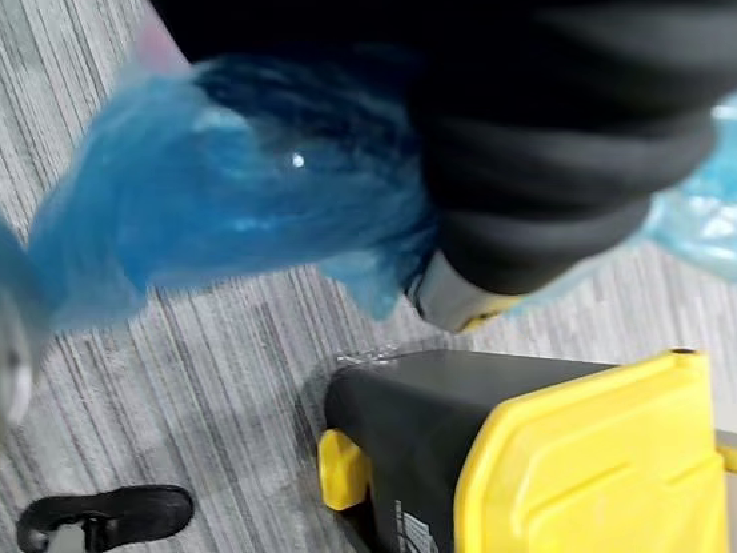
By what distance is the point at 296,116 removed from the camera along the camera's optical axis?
0.259 ft

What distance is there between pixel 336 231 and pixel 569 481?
27.3 centimetres

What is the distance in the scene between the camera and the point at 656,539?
0.309 meters

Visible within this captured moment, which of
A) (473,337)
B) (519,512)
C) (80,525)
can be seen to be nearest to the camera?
(519,512)

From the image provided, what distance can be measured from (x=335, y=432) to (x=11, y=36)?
0.664m

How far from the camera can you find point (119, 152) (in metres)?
0.090

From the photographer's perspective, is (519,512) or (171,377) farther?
(171,377)

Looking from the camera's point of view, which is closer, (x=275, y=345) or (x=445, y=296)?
(x=445, y=296)

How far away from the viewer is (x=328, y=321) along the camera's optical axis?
0.644m

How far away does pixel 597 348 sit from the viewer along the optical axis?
986 mm

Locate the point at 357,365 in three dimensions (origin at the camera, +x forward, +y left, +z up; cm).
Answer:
(64.6, 1.7, -14.4)

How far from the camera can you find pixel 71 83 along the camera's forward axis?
52.4 centimetres

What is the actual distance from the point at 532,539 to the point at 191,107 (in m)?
0.293

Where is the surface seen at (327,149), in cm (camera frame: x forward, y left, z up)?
(8.1, 0.8, 2.5)

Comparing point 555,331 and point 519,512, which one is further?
point 555,331

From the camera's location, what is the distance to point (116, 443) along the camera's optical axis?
0.515m

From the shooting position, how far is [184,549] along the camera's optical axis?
54.0 centimetres

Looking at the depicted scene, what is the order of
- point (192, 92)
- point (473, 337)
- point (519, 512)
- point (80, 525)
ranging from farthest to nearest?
1. point (473, 337)
2. point (80, 525)
3. point (519, 512)
4. point (192, 92)

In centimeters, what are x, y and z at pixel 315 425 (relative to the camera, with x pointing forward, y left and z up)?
(62.3, 8.3, -23.3)

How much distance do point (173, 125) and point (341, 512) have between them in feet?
2.106

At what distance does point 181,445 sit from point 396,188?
0.586m

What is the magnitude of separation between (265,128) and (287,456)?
60.9cm

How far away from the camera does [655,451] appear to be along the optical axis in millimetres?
316
